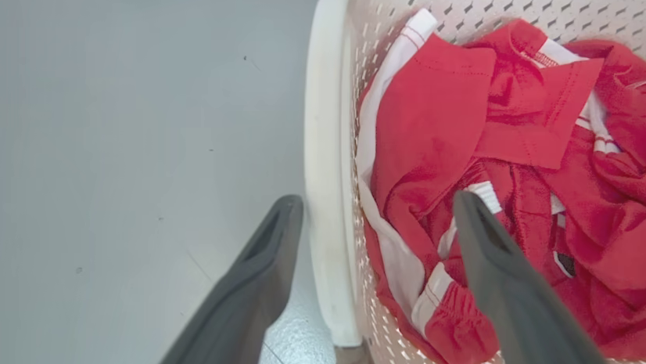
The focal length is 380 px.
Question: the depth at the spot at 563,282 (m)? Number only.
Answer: 0.201

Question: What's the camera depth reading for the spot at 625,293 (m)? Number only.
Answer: 0.178

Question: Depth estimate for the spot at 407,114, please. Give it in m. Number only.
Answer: 0.185

